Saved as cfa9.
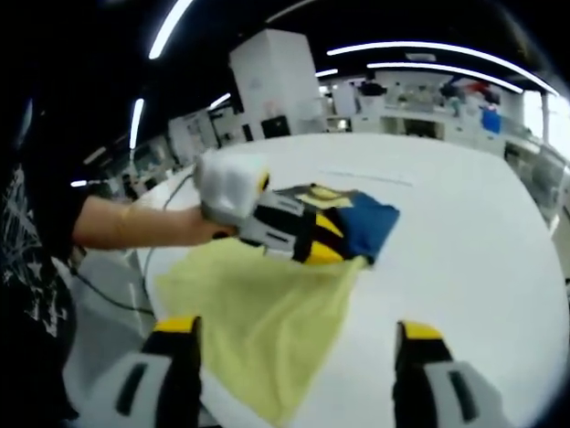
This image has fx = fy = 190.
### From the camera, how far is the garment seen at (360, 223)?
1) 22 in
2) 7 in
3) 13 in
3) 13 in

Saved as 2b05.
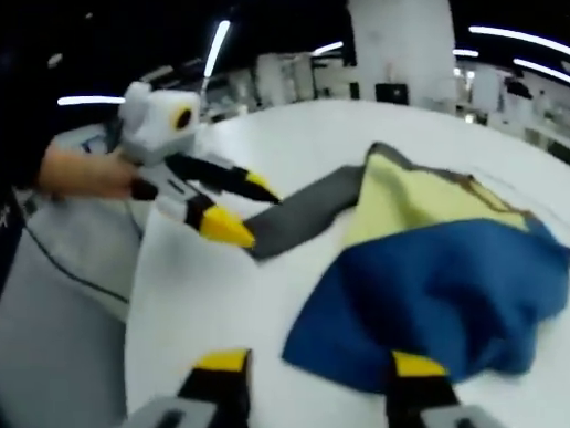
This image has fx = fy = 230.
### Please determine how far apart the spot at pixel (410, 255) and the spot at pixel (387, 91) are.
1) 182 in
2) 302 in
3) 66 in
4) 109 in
4) 109 in

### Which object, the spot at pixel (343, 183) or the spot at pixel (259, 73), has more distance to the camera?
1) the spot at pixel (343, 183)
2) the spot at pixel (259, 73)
2) the spot at pixel (259, 73)

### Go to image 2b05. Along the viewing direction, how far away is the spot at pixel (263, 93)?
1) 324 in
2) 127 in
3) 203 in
3) 203 in

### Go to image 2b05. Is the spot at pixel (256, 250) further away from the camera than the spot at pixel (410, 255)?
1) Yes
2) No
1) Yes

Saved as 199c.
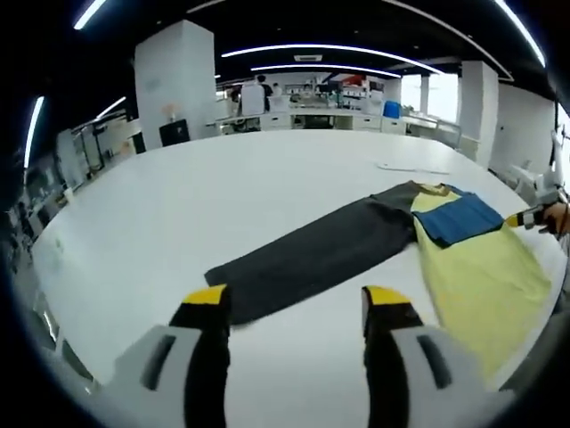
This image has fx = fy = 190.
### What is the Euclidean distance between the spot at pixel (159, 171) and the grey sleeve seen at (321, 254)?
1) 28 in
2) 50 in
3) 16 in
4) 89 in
1) 28 in

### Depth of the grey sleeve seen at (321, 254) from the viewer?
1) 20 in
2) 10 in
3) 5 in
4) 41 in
2) 10 in

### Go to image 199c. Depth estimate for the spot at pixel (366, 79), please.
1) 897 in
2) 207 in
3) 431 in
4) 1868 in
2) 207 in

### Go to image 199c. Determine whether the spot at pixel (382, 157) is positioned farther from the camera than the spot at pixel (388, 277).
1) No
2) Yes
2) Yes

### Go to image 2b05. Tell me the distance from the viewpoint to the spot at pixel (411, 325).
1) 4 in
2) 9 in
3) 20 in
1) 4 in

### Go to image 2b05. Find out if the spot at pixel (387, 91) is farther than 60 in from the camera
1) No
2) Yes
2) Yes

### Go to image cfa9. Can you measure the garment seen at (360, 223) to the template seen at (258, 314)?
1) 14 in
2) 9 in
2) 9 in

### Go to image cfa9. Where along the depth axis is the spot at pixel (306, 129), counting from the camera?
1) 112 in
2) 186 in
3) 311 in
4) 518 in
1) 112 in

